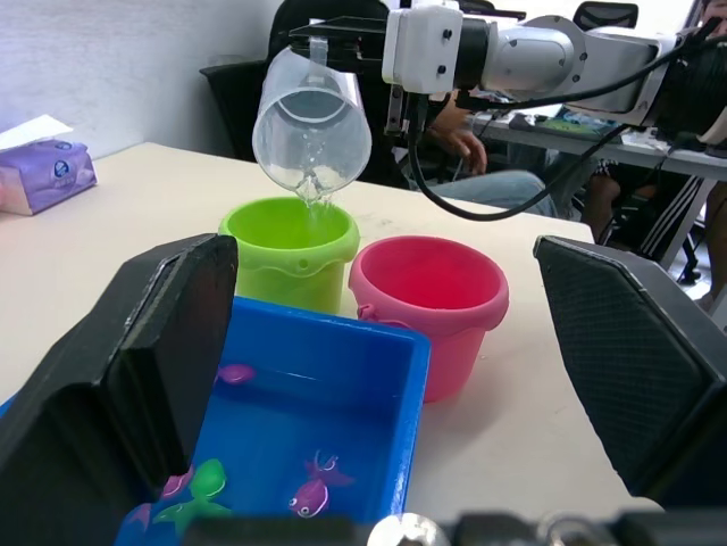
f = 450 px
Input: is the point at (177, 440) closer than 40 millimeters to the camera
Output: No.
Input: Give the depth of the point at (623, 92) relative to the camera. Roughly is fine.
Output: The point at (623, 92) sits about 290 millimeters away.
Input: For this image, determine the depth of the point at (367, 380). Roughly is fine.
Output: 264 millimeters.
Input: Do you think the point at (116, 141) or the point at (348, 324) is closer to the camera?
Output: Looks like the point at (348, 324).
